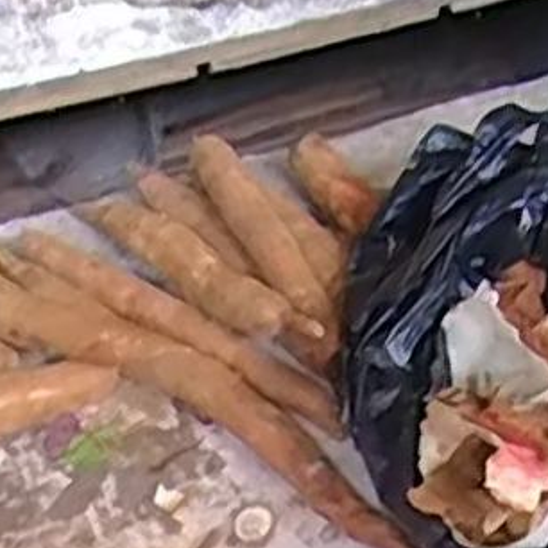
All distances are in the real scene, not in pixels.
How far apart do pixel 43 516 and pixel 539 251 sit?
32.2cm

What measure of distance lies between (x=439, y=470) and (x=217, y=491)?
0.440 ft

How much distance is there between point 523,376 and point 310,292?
0.455ft

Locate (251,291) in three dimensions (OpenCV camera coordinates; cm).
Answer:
(-1.3, 1.0, 67.8)

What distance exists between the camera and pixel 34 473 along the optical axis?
661mm

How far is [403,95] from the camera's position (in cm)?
172.7

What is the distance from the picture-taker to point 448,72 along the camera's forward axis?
5.454ft

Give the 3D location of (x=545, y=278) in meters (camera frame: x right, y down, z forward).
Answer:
(0.164, 0.003, 0.704)

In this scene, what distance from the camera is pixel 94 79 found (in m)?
0.899

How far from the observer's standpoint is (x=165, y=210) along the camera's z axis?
763 millimetres

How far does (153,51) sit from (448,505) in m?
0.469

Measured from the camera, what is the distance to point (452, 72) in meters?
1.658

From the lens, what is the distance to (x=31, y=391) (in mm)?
666

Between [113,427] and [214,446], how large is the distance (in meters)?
0.061

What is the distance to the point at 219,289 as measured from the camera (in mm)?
693

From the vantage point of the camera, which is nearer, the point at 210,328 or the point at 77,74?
the point at 210,328

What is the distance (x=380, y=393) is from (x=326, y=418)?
0.064m

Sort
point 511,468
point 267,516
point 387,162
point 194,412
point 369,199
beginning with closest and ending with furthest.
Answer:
point 511,468, point 267,516, point 194,412, point 369,199, point 387,162

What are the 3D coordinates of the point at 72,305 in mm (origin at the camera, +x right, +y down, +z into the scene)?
(-116, 18, 692)

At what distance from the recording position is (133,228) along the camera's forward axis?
0.748 metres

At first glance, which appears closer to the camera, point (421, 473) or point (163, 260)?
point (421, 473)

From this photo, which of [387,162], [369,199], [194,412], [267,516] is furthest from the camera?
[387,162]

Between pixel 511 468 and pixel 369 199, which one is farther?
pixel 369 199
